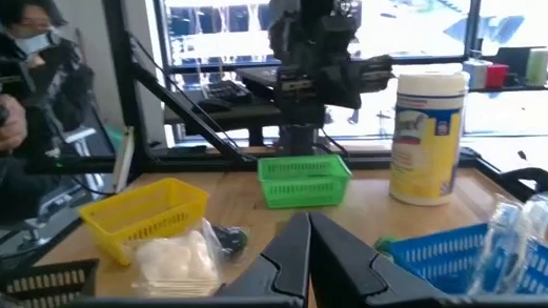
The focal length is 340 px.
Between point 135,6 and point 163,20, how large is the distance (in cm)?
29.7

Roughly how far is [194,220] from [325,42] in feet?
1.065

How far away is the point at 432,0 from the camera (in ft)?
10.378

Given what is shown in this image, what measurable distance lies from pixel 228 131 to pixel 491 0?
3.249 meters

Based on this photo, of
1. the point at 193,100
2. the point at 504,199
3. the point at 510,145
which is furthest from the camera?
the point at 510,145

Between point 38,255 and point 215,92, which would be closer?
point 38,255

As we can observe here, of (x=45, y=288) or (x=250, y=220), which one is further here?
(x=250, y=220)

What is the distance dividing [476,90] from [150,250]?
7.308 ft

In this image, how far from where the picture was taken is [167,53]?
3421 mm

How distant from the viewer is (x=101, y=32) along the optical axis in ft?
10.324

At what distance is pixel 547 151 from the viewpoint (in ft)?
9.793

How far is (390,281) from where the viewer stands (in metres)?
0.062

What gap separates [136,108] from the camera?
2.350 feet

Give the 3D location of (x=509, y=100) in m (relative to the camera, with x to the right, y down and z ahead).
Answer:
(2.176, -0.495, 3.097)

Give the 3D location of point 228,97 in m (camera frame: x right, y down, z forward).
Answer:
(-0.146, -0.184, 1.116)

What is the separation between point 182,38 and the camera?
337.3 cm

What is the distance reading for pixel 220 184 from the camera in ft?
2.255

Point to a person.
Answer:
(66, 89)
